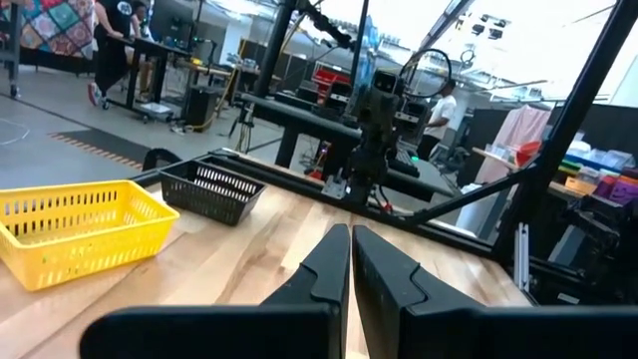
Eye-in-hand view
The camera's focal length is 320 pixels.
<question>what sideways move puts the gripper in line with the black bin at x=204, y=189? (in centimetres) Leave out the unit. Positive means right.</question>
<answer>-19.2</answer>
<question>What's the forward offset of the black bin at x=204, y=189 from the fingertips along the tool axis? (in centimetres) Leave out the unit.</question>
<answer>36.6</answer>
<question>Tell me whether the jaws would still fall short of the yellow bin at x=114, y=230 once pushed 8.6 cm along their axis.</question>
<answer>yes</answer>
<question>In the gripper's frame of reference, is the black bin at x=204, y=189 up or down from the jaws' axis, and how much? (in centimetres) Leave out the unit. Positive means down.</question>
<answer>12.5</answer>
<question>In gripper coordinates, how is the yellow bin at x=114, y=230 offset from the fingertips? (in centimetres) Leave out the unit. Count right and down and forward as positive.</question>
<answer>(-21.7, 9.8, 18.6)</answer>
